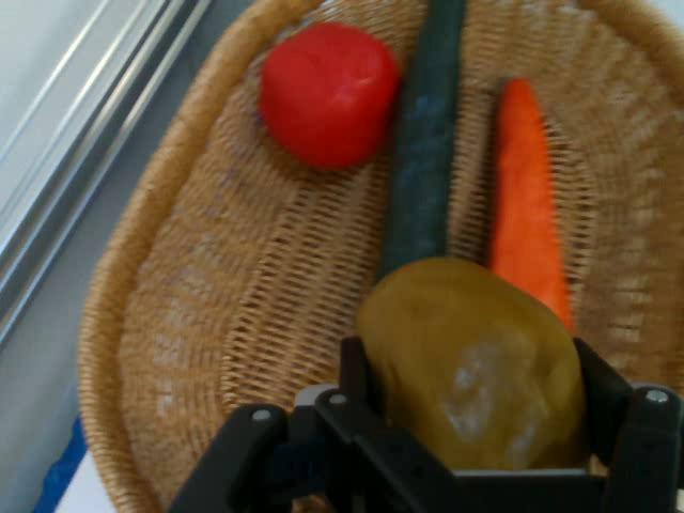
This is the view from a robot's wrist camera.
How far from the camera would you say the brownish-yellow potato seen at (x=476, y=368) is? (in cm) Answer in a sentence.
Relative to the camera, the brownish-yellow potato seen at (x=476, y=368) sits at a depth of 14.5 centimeters.
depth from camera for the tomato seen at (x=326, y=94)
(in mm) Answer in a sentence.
In this image, the depth of the tomato seen at (x=326, y=94) is roughly 339 millimeters.
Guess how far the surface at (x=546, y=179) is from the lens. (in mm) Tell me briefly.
The surface at (x=546, y=179) sits 345 millimeters from the camera.
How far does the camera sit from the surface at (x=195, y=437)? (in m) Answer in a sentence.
The surface at (x=195, y=437) lies at roughly 0.335 meters from the camera.
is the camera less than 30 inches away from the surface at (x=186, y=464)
Yes.
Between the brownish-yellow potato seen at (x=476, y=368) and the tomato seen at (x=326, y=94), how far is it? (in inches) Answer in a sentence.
From the tomato seen at (x=326, y=94) to the brownish-yellow potato seen at (x=476, y=368) it is 8.9 inches.
